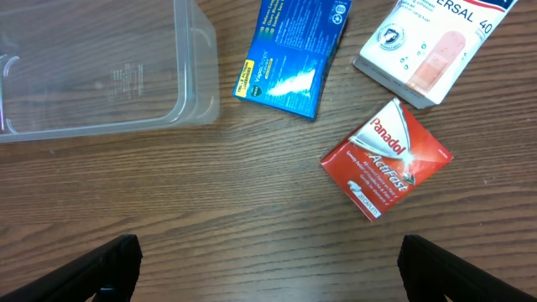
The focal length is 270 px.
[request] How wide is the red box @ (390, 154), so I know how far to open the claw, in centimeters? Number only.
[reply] 8.5
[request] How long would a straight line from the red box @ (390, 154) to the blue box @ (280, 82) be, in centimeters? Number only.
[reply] 11.6
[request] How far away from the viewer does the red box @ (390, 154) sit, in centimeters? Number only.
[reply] 23.4
